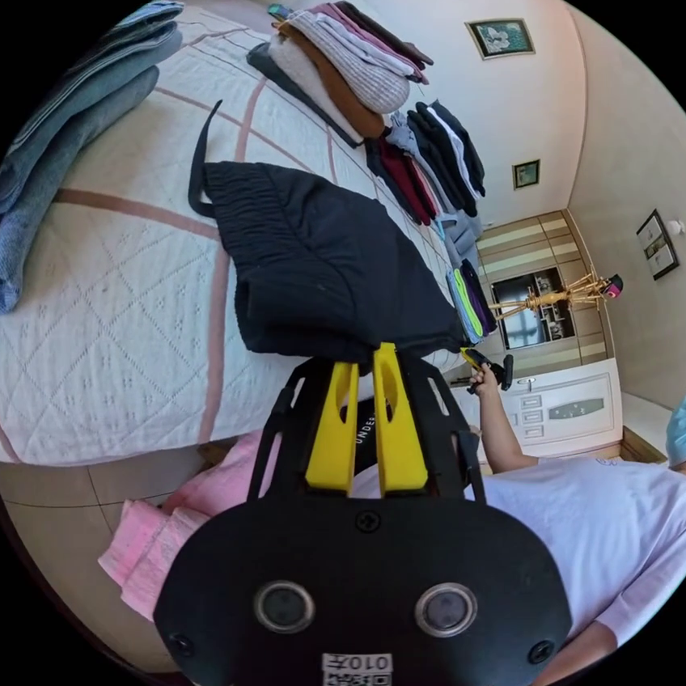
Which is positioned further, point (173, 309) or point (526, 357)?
point (526, 357)

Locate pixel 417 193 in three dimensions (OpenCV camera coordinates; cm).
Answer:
(28.4, -59.3, 75.7)

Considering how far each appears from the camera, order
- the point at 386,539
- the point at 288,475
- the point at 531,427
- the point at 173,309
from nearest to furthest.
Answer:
1. the point at 386,539
2. the point at 288,475
3. the point at 173,309
4. the point at 531,427

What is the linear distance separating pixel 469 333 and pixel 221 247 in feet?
4.31

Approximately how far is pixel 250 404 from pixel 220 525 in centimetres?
17.5

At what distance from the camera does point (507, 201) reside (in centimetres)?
309.3

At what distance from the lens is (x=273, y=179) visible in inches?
7.92

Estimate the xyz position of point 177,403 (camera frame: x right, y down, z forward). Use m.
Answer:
(-0.133, 0.047, 0.151)

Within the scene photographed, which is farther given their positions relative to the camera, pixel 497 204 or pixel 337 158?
pixel 497 204

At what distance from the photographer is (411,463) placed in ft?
0.21

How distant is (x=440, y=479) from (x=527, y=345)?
17.550ft

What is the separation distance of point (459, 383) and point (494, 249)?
3105 millimetres

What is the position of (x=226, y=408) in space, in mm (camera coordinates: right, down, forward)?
(-108, 60, 190)

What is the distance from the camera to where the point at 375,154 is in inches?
25.17

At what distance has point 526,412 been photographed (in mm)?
2253

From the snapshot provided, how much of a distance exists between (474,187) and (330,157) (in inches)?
24.47

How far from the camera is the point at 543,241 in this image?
336.4 cm

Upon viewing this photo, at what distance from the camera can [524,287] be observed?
378.5cm

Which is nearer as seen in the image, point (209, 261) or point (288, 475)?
point (288, 475)

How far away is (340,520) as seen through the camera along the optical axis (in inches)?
1.81

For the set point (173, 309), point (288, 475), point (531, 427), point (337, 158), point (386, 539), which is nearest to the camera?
point (386, 539)

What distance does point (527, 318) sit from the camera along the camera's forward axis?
3808mm

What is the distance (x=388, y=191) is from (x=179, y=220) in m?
0.81
